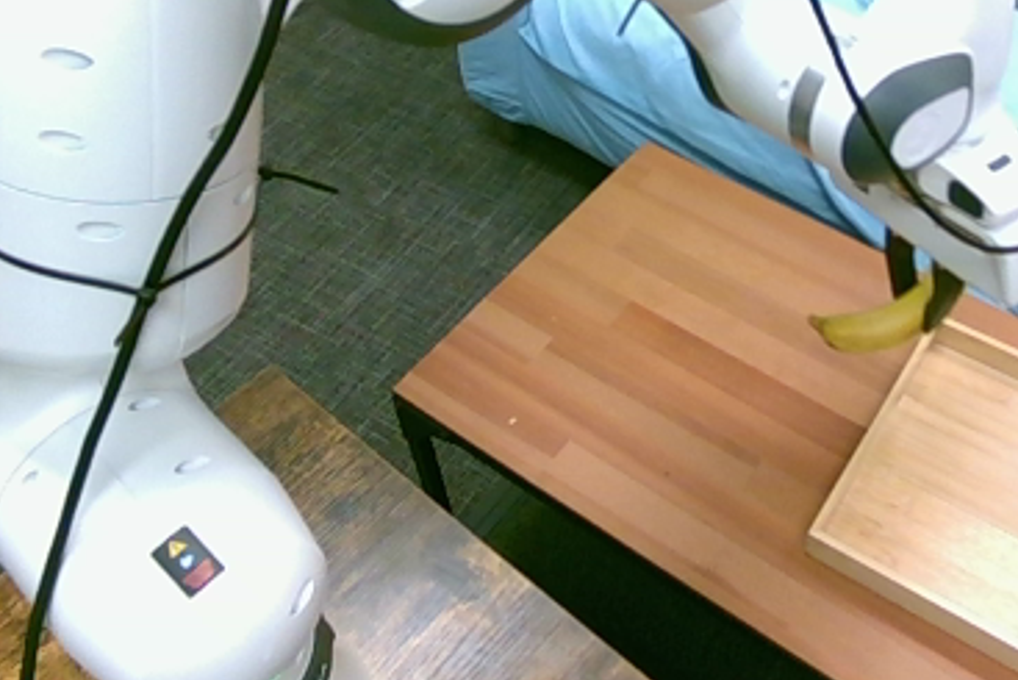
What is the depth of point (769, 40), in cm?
74.3
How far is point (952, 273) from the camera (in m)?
0.875
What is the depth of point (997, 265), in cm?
81.1
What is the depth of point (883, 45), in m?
0.701
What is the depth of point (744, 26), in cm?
74.4
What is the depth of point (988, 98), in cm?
76.4
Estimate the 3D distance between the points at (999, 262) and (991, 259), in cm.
0.9
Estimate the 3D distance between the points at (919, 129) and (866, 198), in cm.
22.2
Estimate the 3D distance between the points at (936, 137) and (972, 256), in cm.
15.4
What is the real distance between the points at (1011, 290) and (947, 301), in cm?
10.1
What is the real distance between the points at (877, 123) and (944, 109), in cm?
4.9
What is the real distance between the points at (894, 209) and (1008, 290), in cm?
11.9
